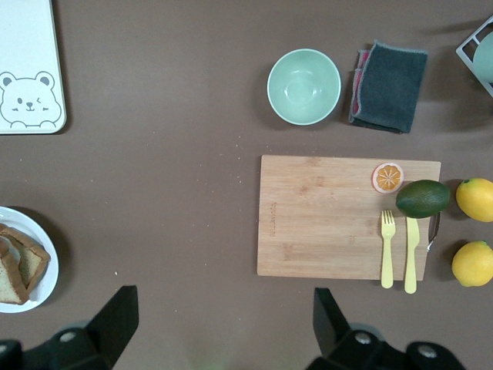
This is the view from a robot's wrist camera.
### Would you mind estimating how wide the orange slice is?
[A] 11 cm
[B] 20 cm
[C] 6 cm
C

